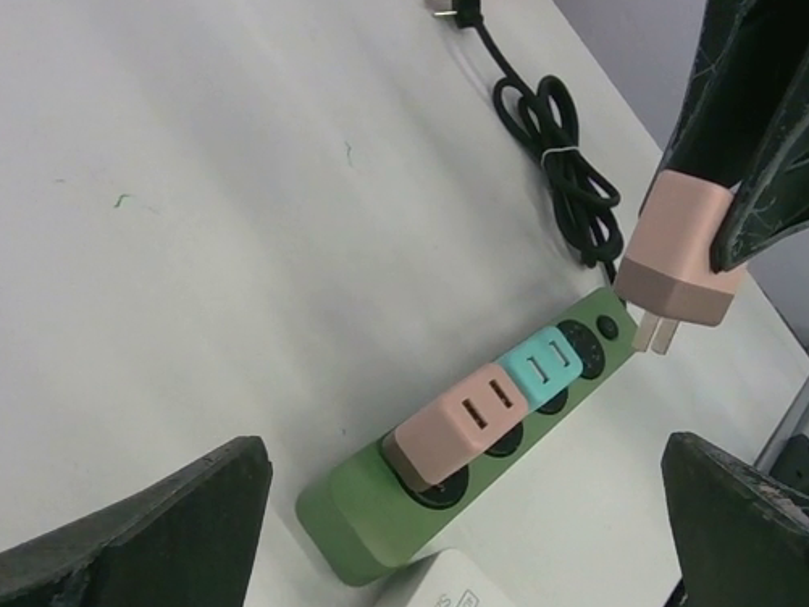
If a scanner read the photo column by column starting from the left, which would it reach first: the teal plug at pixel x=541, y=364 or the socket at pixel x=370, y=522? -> the socket
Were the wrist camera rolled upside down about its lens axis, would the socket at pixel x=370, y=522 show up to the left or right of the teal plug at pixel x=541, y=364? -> right
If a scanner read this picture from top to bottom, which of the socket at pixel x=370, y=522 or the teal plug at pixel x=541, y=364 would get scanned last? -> the socket
